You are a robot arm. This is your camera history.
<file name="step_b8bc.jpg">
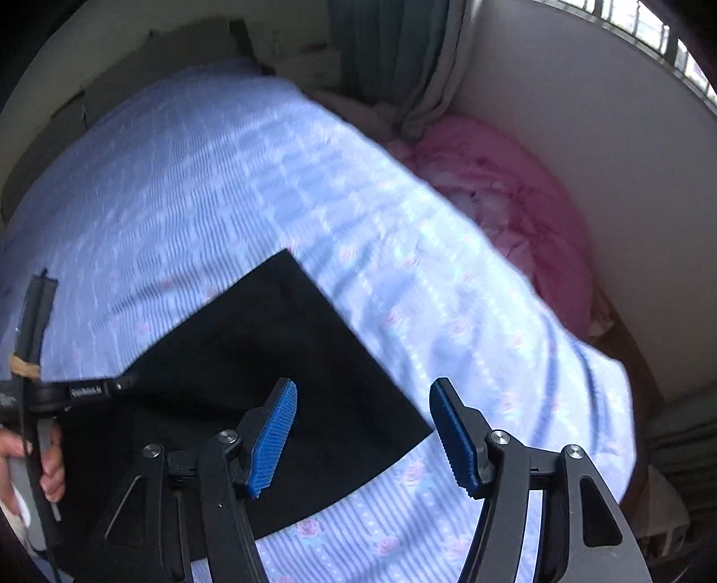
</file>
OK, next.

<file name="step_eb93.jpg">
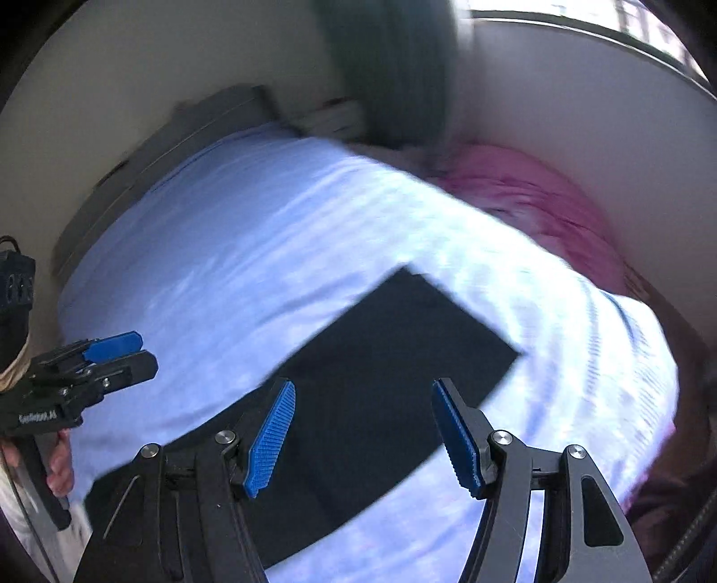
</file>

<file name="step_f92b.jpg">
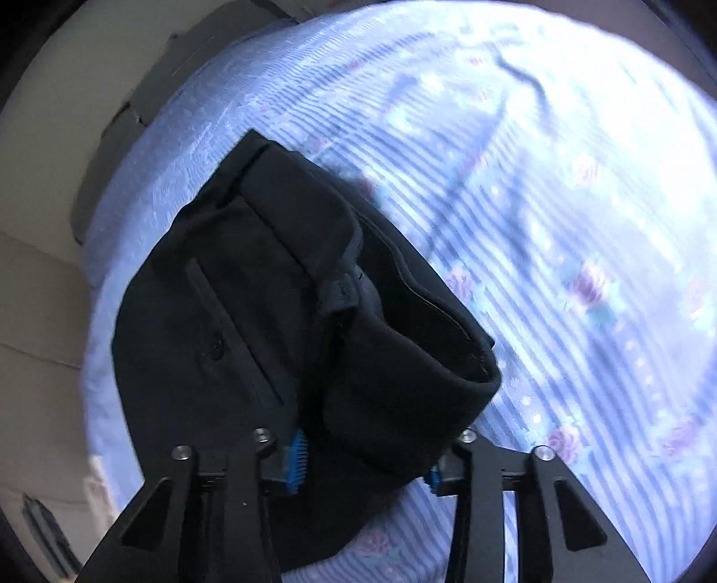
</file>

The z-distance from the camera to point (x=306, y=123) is 222 millimeters.
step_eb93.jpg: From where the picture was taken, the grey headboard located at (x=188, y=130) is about 1065 millimeters away.
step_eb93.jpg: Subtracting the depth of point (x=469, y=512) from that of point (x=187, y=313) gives 282 millimeters.
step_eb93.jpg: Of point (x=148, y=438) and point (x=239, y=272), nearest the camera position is point (x=148, y=438).
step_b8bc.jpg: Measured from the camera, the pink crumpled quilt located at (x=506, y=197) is 745 millimeters away.
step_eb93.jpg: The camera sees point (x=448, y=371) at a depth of 299 millimeters.
